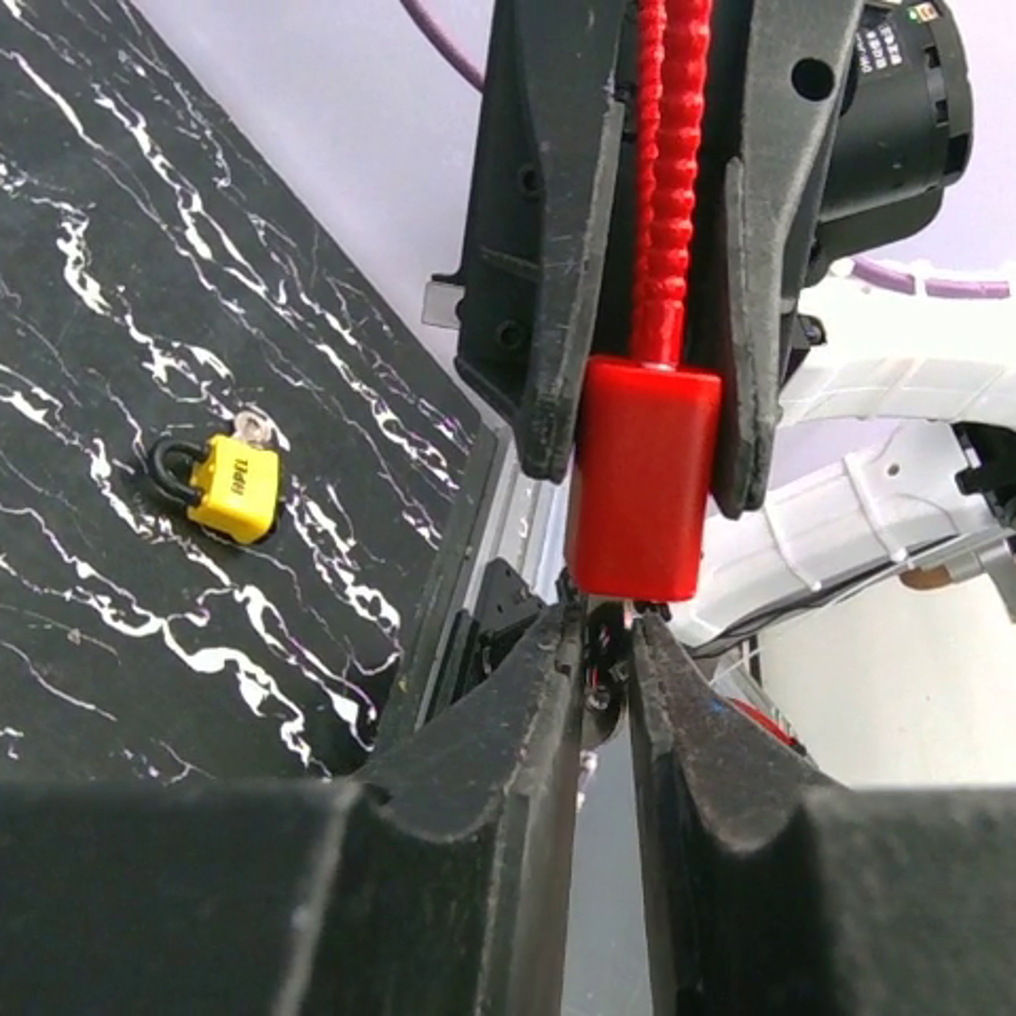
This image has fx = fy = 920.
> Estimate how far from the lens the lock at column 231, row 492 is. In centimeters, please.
Estimated at 45.9 cm.
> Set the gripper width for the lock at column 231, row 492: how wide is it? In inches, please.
About 2.7 in.
